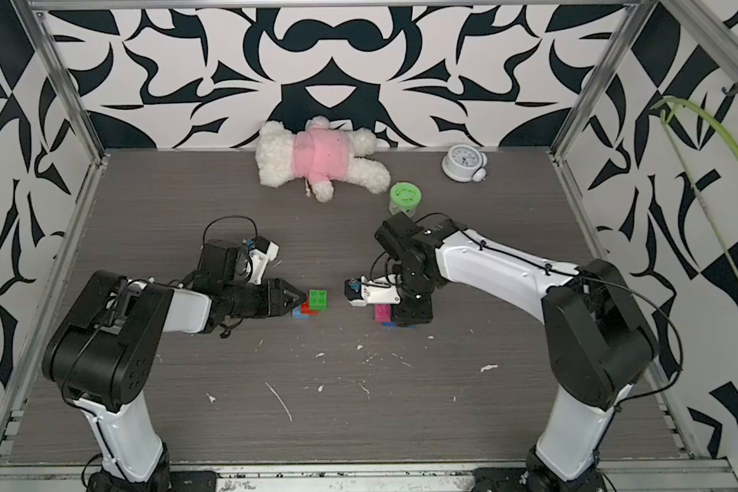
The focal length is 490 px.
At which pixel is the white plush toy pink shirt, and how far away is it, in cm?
(319, 156), 109.8 cm
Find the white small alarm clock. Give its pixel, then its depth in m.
(465, 163), 1.160 m
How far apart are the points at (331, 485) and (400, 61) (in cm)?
84.0
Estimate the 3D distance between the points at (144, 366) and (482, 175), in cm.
89.1
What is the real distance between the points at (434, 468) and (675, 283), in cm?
56.1
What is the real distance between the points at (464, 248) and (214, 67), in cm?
71.8
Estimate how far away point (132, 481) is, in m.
0.637
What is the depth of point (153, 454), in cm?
64.6
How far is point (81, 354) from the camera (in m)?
0.461
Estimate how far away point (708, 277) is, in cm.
82.2
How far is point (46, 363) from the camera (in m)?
0.494
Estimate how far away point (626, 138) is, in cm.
103.8
